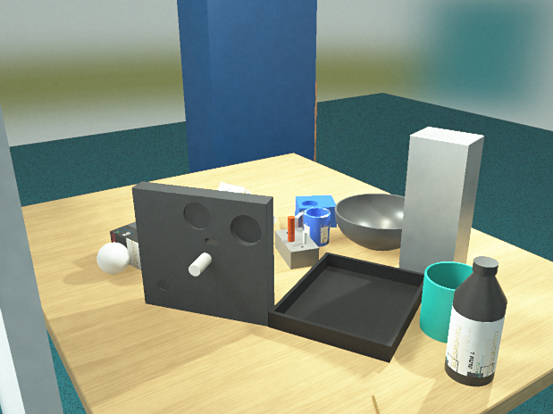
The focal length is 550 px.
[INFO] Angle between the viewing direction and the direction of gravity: 68°
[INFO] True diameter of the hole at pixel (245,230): 1.9 inches
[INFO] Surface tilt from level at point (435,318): 90°
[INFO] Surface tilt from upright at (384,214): 39°
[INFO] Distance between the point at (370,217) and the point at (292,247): 9.4 inches
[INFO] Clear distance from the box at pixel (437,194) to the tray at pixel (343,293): 0.2 inches
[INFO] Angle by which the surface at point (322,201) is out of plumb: 89°
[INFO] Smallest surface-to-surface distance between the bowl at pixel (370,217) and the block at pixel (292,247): 2.5 inches
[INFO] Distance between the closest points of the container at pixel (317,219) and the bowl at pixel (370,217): 0.3 inches
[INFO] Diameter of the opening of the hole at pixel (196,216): 1.7 inches
